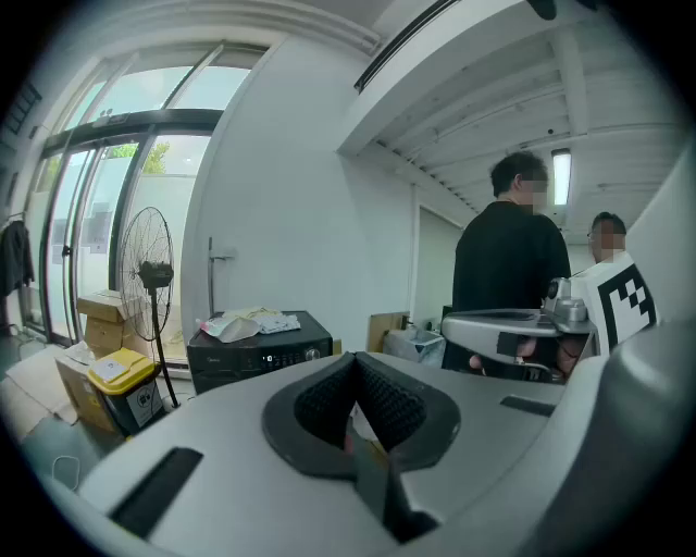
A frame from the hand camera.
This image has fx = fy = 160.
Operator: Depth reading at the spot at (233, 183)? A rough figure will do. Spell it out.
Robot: three feet
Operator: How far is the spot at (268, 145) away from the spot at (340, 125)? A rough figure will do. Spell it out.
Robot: three feet
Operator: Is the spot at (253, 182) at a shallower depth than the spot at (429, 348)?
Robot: yes
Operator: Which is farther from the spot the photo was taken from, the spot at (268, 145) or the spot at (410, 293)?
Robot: the spot at (410, 293)
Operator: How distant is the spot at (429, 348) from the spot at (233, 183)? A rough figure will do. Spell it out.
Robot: seven feet
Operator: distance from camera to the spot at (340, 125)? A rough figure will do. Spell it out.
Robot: four feet
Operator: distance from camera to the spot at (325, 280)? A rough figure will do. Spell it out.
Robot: five feet
